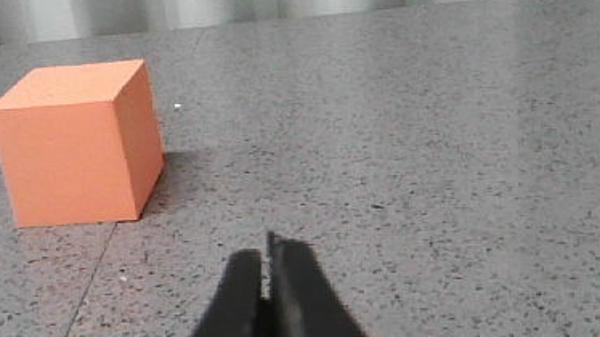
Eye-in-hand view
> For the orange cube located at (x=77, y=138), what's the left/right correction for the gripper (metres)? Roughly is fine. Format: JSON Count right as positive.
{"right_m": -0.09}
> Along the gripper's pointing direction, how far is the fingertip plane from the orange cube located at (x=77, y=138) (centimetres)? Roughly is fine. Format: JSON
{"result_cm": 23}
